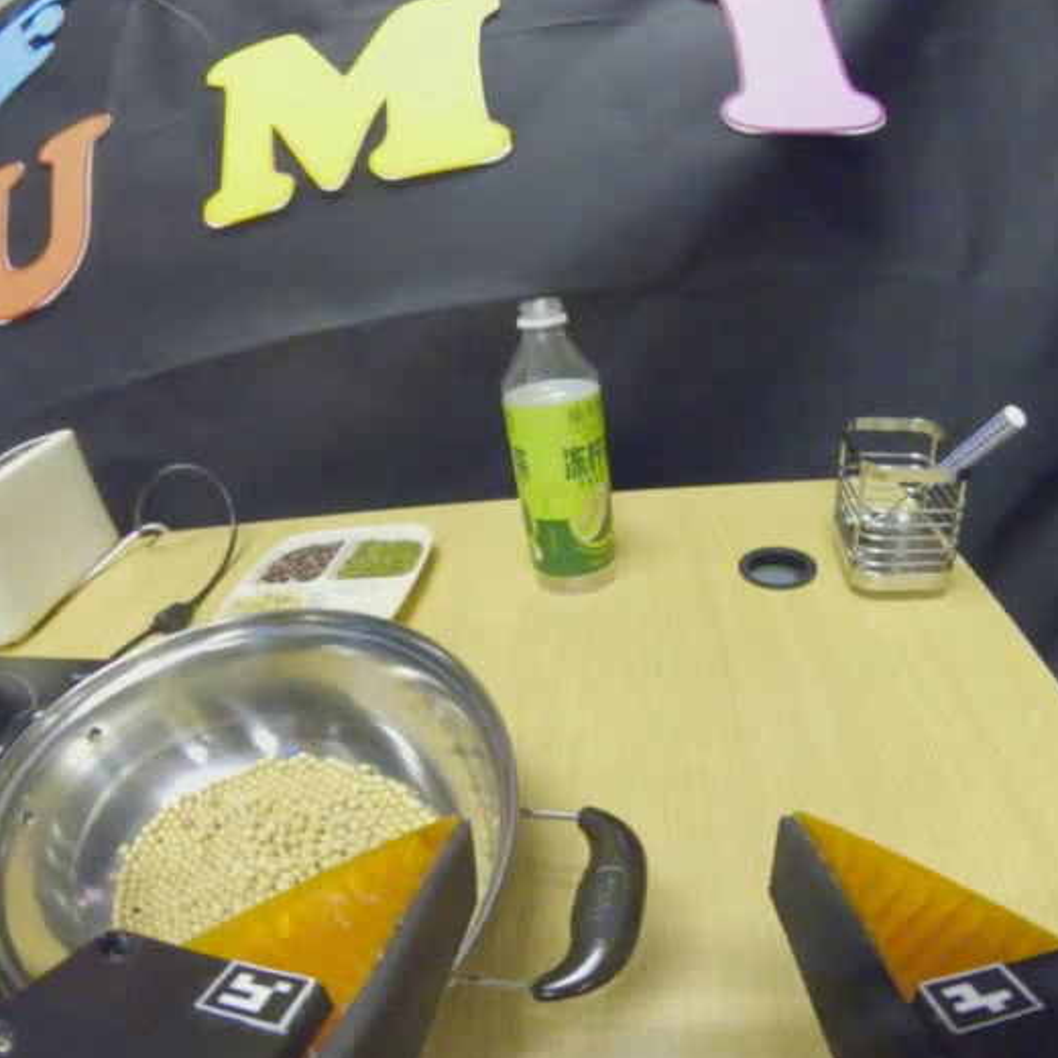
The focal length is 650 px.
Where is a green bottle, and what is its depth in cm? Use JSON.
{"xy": [556, 403], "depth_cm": 37.6}
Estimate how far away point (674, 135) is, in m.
0.501
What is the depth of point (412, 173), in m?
0.529
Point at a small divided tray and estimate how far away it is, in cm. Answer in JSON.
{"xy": [338, 566], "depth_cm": 49.0}
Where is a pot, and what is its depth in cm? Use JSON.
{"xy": [320, 682], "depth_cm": 31.4}
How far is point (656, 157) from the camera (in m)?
0.517
